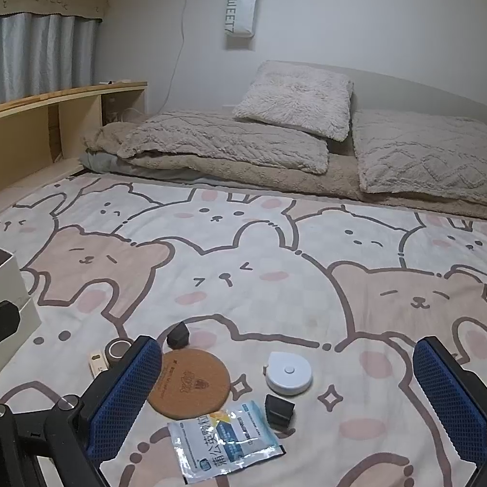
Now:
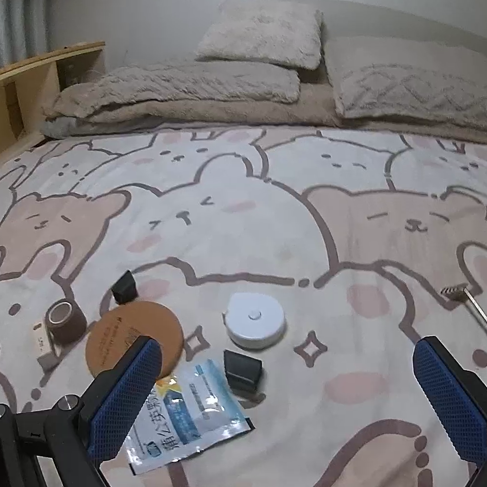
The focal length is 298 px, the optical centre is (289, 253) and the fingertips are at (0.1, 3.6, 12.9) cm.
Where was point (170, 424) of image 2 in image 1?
[221, 446]
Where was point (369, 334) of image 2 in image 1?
[376, 390]
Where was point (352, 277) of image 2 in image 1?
[365, 344]
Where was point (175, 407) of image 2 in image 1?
[225, 434]
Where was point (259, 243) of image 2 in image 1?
[291, 310]
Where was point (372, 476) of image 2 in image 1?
out of view
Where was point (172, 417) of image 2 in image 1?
[223, 441]
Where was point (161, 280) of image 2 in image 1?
[209, 333]
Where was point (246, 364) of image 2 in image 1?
[283, 406]
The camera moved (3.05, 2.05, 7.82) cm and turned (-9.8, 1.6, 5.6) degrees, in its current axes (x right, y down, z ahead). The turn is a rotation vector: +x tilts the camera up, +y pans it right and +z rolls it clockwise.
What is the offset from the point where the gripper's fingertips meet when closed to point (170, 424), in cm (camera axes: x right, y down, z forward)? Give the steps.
Match in image 1: (221, 446)
Lens distortion: too large to triangulate
Estimated depth ≈ 17.5 cm
Right of the camera ≈ -8.5 cm
Down from the camera ≈ 12.2 cm
Offset = (right, down, depth) − fingertips = (-8.5, 12.2, 17.5) − (0.1, 3.6, 12.9) = (-8.6, 8.6, 4.6) cm
Between the fingers? no
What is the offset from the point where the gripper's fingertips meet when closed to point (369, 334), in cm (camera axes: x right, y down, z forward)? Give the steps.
Match in image 1: (376, 390)
Lens distortion: too large to triangulate
Estimated depth ≈ 25.0 cm
Right of the camera ≈ 7.1 cm
Down from the camera ≈ 7.2 cm
Offset = (right, down, depth) − fingertips = (7.1, 7.2, 25.0) − (0.1, 3.6, 12.9) = (7.0, 3.6, 12.1) cm
Between the fingers? no
